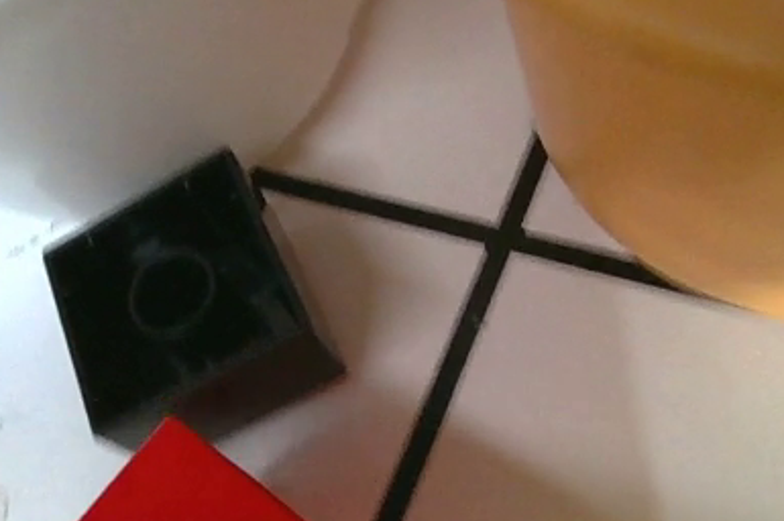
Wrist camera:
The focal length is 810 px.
Suppose the black cube located at 188,324 and a cup placed at the exact middle of the image trade positions. Which way does the black cube located at 188,324 travel, right or left?
1. right
2. left
1. right
Compared with the left side of the image, does the right side show more or less of the black cube located at 188,324?
1. more
2. less
2. less
